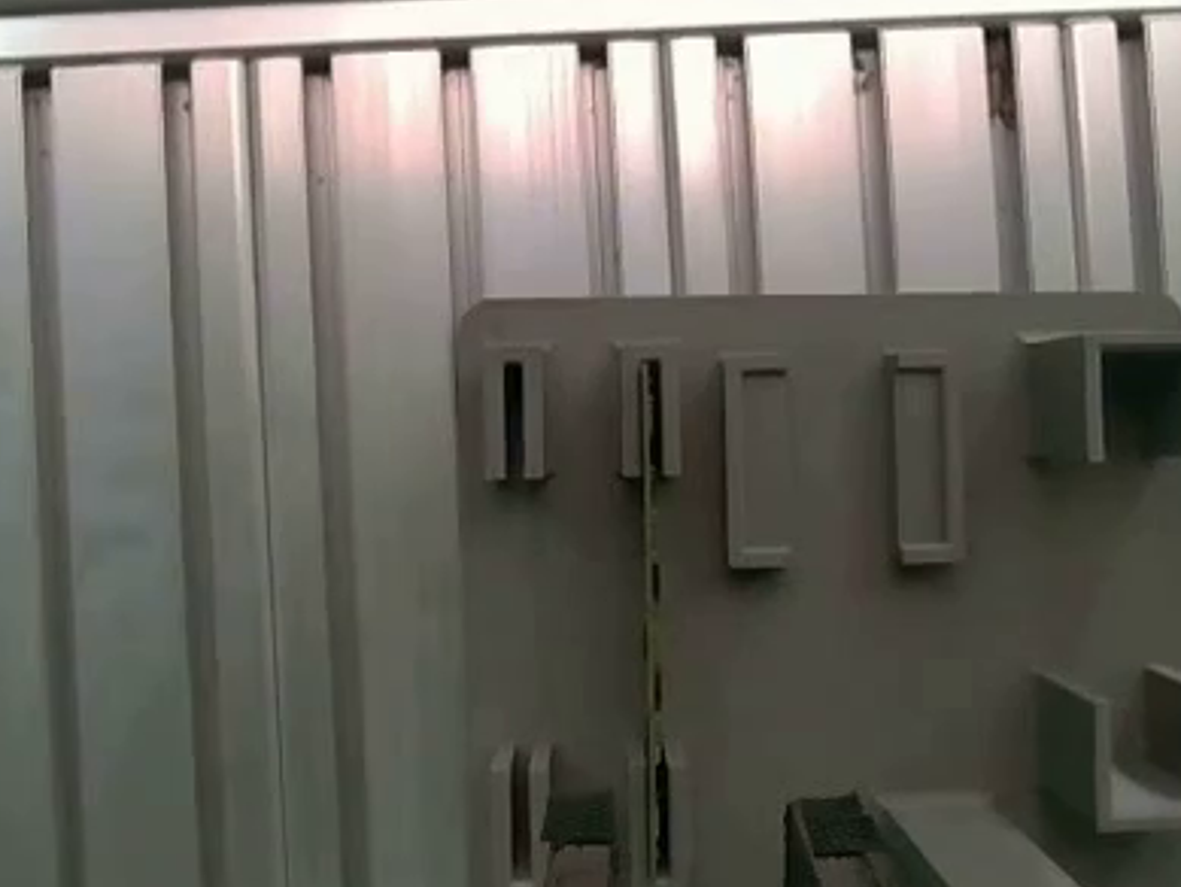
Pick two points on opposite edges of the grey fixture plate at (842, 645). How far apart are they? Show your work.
Actual size ~ 19.0 cm
Edge pixels: (469, 689), (1143, 679)
Size in the image = sqrt((1143 - 469)**2 + (689 - 679)**2) = 674 px
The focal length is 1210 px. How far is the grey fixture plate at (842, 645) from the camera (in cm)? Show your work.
Distance from the camera = focal length * actual size / size in the image = 1210 * 19.0 / 674 = 34.1 cm
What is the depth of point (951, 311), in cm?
34.1
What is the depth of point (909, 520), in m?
0.331
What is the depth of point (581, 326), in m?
0.337
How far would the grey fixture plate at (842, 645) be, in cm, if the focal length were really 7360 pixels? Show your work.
Distance from the camera = focal length * actual size / size in the image = 7360 * 19.0 / 674 = 207.5 cm
